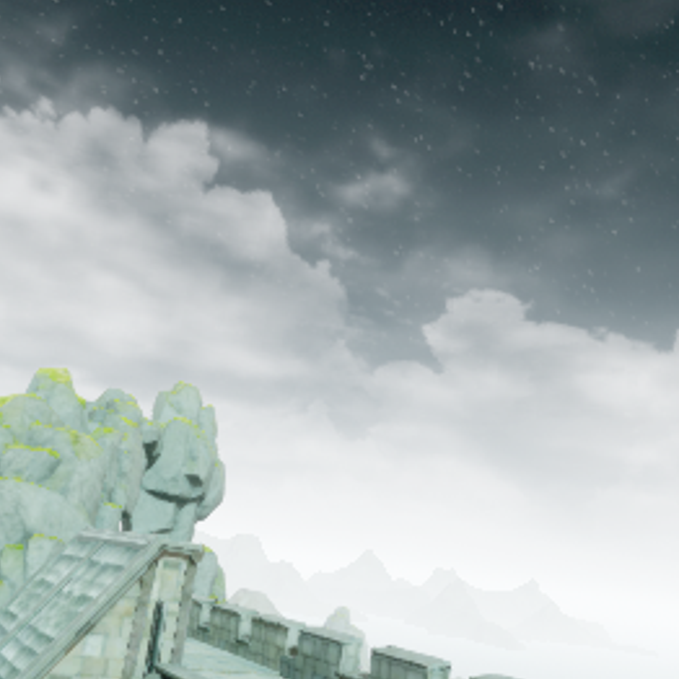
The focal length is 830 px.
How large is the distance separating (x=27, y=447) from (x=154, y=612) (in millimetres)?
19486

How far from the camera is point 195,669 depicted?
2179 centimetres

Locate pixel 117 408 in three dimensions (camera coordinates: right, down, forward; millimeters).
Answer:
(-13344, 4843, 49640)

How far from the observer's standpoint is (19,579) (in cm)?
3406

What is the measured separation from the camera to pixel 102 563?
24057 mm

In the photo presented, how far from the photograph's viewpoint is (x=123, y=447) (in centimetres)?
4564

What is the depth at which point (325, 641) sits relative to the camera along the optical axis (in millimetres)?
21497

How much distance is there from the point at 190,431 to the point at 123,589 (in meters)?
35.4

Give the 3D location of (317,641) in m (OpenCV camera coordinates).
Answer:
(-0.61, 8.53, 21.83)

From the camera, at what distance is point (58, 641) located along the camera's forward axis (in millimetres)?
20500

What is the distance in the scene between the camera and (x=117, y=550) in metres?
24.1

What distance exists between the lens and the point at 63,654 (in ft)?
67.0

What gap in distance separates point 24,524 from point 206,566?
25596 millimetres

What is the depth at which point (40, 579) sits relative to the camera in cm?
2754

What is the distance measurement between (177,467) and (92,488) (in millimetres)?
16705

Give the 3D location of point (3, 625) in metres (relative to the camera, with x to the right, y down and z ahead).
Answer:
(-10.77, 9.51, 25.68)
